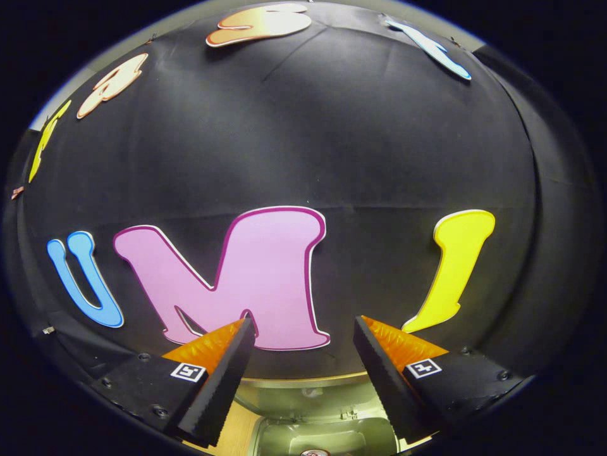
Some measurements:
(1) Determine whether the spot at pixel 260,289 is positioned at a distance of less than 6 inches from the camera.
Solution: no
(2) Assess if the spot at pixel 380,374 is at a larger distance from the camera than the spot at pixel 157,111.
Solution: no
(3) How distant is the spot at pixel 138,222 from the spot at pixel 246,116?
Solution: 9.0 inches
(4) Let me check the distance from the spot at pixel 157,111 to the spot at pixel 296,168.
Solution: 9.5 inches
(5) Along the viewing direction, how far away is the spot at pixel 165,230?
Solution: 9.3 inches
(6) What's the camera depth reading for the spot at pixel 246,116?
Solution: 8.1 inches
